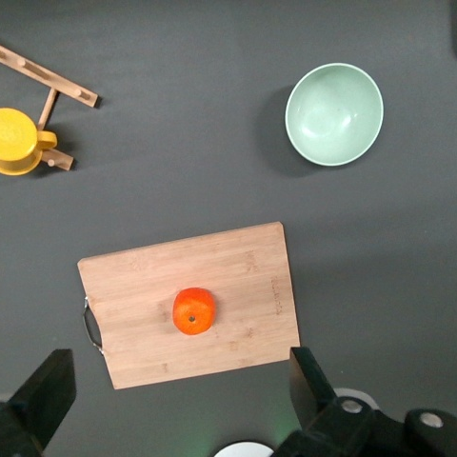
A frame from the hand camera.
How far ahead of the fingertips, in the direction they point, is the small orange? 14.9 inches
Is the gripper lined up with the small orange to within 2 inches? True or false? false
